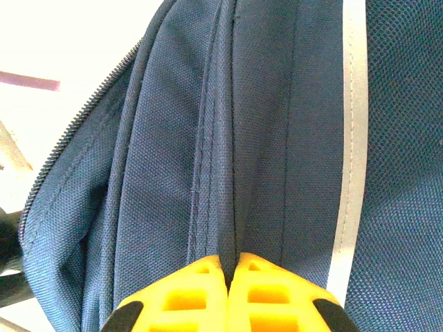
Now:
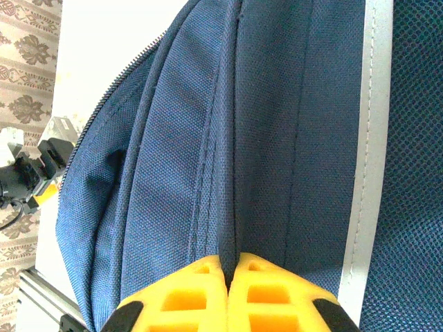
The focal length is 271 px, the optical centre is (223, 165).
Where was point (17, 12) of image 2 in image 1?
out of view
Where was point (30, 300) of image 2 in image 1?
out of view
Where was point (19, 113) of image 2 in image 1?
out of view
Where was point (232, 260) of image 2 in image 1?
on the gripper
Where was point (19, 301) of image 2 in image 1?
out of view
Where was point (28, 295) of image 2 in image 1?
out of view
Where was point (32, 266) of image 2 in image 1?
out of view
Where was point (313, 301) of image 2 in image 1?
on the gripper
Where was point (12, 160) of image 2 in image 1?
out of view
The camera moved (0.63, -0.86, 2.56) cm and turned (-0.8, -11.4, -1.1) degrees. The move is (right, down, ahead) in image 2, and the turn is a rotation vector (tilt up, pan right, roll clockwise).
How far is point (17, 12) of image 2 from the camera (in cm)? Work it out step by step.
Same point in image 1: out of view, so can't triangulate
Estimated depth ~ 60.4 cm
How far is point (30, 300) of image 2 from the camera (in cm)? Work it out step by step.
Same point in image 1: out of view, so can't triangulate
Estimated depth ~ 64.5 cm
